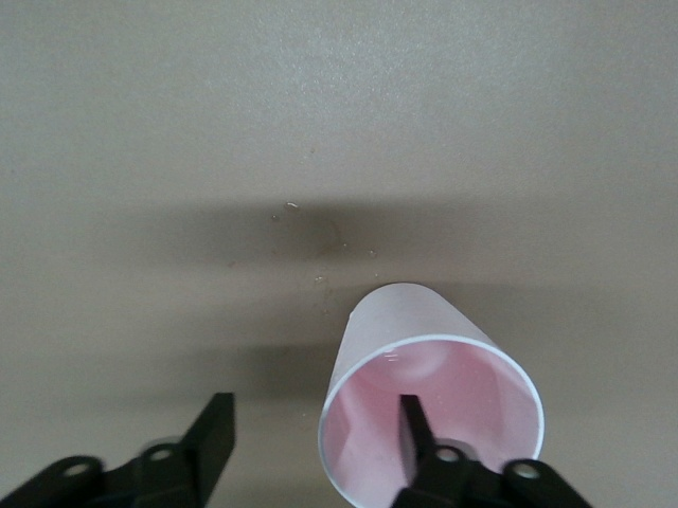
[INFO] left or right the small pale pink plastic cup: right
